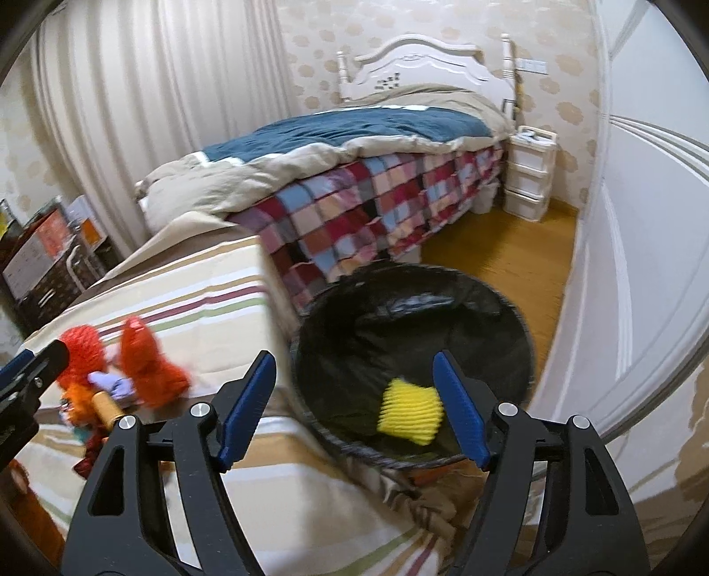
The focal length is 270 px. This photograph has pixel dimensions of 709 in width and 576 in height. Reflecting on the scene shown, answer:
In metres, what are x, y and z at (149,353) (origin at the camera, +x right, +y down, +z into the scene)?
(-0.147, 0.048, 0.150)

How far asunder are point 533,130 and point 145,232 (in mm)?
2805

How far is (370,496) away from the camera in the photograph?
25.4 cm

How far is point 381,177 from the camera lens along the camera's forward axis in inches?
28.24

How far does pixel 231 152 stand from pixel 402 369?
3.312ft

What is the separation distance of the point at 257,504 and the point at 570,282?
1.312 m

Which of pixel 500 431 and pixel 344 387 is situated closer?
pixel 500 431

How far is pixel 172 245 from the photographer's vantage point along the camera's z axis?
364mm

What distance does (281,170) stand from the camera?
0.515 m

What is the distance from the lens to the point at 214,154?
947 millimetres

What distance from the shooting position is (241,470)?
0.436 ft

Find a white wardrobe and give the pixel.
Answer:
(642,221)

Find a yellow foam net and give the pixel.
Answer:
(409, 409)

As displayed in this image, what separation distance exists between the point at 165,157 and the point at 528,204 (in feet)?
8.171

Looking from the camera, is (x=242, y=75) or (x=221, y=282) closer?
(x=221, y=282)

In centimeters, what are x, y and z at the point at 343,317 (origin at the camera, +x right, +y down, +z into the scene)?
(-1.7, 4.3, 37.3)

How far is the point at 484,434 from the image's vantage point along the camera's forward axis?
6.4 cm

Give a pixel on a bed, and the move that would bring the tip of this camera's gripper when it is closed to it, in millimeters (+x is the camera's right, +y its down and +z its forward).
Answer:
(354, 146), offset (-3, -384, 493)

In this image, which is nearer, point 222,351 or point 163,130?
point 222,351

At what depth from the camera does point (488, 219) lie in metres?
1.536

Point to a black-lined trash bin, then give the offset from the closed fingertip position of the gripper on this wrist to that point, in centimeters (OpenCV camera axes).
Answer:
[523,336], offset (18.7, 2.0, 13.2)
